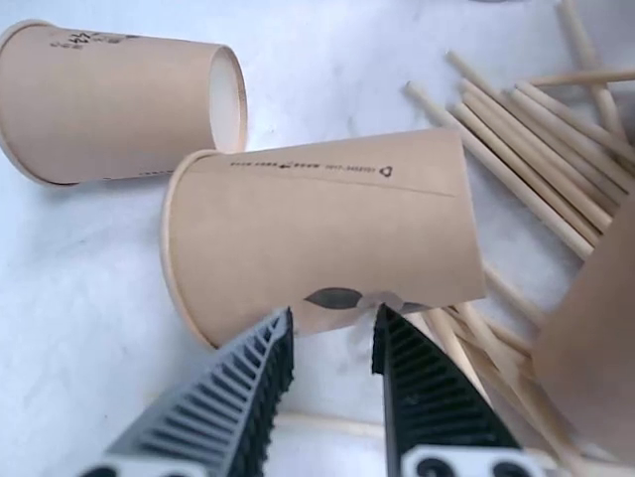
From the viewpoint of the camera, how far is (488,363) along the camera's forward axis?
0.509 feet

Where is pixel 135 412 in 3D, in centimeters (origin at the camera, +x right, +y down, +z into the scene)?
(-7.3, 7.0, 18.1)

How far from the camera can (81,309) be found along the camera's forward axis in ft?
0.658

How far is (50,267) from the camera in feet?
0.696

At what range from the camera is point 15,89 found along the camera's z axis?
0.166m

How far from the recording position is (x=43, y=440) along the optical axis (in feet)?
0.606

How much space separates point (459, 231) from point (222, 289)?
0.219 ft

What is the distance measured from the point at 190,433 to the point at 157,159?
0.420ft

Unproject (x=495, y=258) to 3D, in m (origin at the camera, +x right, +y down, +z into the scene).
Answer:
(0.066, 0.008, 0.168)

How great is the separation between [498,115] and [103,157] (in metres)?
0.161

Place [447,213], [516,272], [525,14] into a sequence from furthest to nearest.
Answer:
[525,14] > [516,272] > [447,213]

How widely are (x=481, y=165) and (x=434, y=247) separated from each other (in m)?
0.079

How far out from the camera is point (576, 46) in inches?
7.41

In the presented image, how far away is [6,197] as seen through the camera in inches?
9.20

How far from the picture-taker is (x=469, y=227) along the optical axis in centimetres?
11.6

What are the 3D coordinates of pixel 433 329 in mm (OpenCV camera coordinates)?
(42, 33, 163)

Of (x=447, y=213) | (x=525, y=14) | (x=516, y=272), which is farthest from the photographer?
(x=525, y=14)

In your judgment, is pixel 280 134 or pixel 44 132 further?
pixel 280 134

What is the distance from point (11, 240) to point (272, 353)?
18.5 cm

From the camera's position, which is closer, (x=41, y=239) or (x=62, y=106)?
(x=62, y=106)

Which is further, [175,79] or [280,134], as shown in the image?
[280,134]

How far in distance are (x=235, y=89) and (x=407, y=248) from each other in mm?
124

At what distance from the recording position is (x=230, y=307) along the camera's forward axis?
0.128 m
